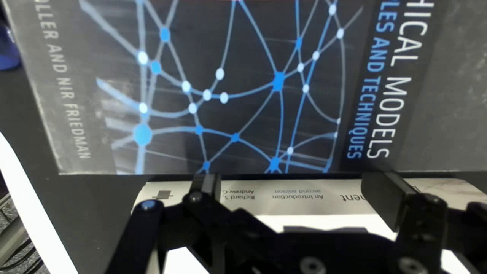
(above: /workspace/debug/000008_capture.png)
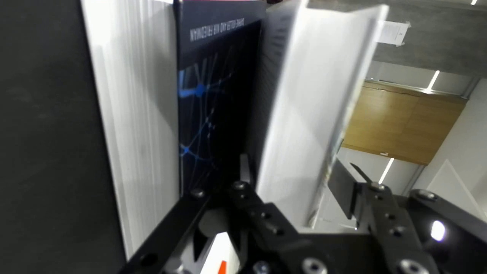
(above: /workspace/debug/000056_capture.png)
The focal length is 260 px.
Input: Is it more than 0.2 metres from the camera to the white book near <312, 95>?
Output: no
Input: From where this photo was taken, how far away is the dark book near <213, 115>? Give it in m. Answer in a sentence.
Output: The scene depth at the dark book near <213, 115> is 0.173 metres.
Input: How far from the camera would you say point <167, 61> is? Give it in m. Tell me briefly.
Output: The depth of point <167, 61> is 0.120 metres.
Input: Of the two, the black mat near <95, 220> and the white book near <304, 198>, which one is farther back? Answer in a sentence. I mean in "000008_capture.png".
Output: Between the black mat near <95, 220> and the white book near <304, 198>, the one lying at greater depth is the black mat.
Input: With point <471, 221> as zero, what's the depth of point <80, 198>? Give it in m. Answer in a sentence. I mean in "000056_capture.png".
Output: The depth gap between point <471, 221> and the farther point <80, 198> is 0.045 metres.
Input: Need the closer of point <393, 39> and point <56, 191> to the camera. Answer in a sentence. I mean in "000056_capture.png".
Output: Of point <393, 39> and point <56, 191>, the camera is closer to point <56, 191>.
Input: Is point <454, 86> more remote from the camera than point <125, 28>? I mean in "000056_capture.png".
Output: yes
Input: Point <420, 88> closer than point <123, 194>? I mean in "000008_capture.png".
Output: yes
